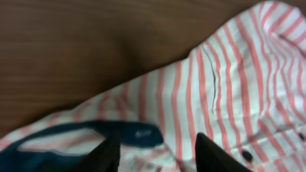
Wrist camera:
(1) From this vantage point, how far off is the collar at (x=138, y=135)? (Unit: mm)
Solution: Depth: 172 mm.
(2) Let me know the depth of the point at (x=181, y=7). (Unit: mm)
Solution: Maybe 257 mm.
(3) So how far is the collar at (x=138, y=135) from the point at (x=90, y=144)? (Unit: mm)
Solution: It comes to 53 mm.
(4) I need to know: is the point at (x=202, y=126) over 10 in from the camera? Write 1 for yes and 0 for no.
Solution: 0
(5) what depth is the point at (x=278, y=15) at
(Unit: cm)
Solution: It's roughly 27.6 cm from the lens.
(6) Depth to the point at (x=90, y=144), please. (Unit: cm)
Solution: I'd estimate 16.7 cm.
